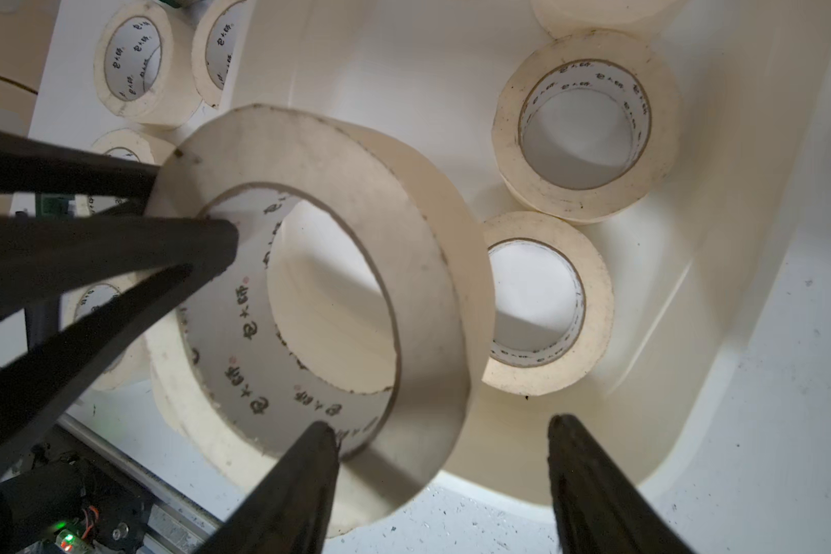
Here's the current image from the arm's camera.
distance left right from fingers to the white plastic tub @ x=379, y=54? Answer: It's 50 mm to the left.
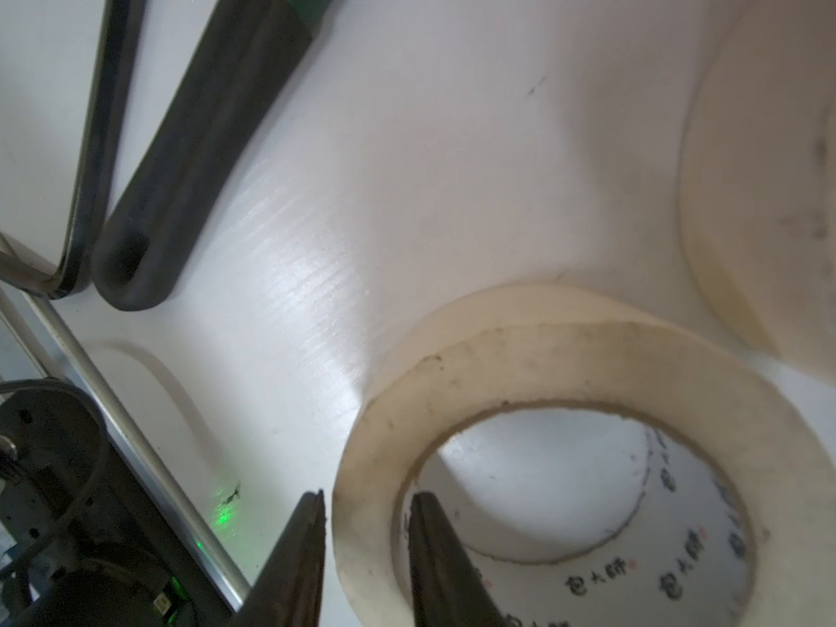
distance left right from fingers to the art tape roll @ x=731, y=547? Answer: It's 83 mm to the right.
